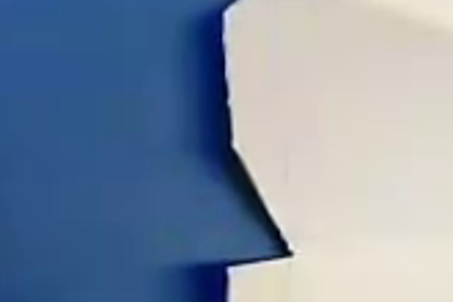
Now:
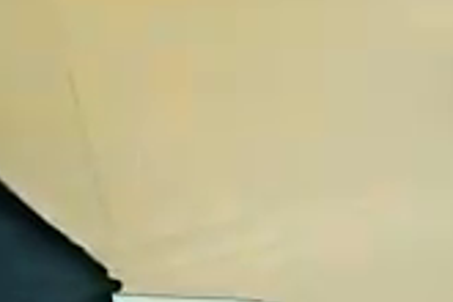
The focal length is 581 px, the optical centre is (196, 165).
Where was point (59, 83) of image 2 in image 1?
[277, 138]
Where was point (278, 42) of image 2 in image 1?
[377, 141]
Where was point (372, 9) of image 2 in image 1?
[425, 132]
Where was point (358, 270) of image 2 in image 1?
[391, 276]
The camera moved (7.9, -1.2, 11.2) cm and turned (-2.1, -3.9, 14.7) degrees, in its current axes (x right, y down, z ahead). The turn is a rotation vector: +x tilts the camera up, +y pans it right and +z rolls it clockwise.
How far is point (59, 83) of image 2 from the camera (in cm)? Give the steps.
In image 1: (277, 138)
Lens distortion: small
With the camera's turn undone = (277, 138) rotated by (2.1, 3.9, -14.7) degrees = (305, 91)
Disparity in x = 305 - 59 = 246 px
Pixels from centre = 305 - 196 = 109 px
Depth = (focal length · move right - pixels from centre · move ahead) / disparity = (581 · 7.9 - 109 · 11.2) / 246 = (4589.9 - 1220.8) / 246 = 3369.1 / 246 = 13.7 cm
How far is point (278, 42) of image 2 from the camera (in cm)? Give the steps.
In image 1: (377, 141)
Lens distortion: too large to triangulate
Depth by eye ≈ 16.2 cm
